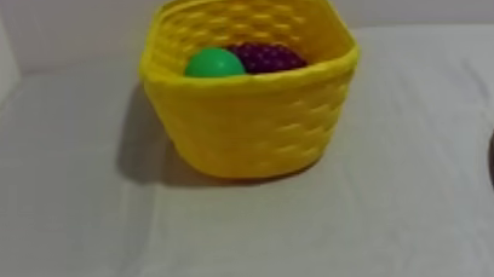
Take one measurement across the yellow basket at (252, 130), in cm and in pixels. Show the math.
Actual size ≈ 17.3 cm
Edges: (142, 82), (350, 82)
Apparent size = 350 - 142 = 208 px
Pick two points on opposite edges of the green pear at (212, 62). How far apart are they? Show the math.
Actual size ≈ 5.4 cm
Edges: (188, 62), (240, 62)
Apparent size = 240 - 188 = 52 px
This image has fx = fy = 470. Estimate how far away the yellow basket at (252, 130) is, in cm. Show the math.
Depth = focal length * actual size / apparent size = 470 * 17.3 / 208 = 39.1 cm
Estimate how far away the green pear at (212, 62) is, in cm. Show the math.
Depth = focal length * actual size / apparent size = 470 * 5.4 / 52 = 48.8 cm
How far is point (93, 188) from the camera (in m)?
0.45
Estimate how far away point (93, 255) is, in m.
0.39
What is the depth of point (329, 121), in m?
0.40
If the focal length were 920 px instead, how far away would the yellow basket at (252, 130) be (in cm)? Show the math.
Depth = focal length * actual size / apparent size = 920 * 17.3 / 208 = 76.5 cm
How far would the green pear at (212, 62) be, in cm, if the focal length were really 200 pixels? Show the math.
Depth = focal length * actual size / apparent size = 200 * 5.4 / 52 = 20.8 cm
